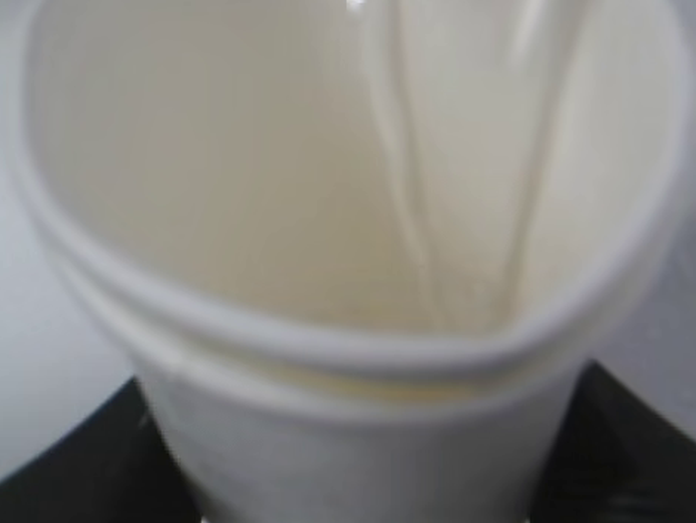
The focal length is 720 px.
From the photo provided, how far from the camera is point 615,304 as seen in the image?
0.185 m

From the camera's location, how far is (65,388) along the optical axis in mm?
222

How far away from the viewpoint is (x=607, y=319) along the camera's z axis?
184mm

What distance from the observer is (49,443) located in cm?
21.5

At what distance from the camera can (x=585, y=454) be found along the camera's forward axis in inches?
3.43

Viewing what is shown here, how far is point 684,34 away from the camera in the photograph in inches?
9.08

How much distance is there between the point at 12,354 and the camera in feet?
0.768

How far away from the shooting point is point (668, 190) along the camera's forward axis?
20.2 cm

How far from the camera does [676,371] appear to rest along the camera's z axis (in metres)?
0.176
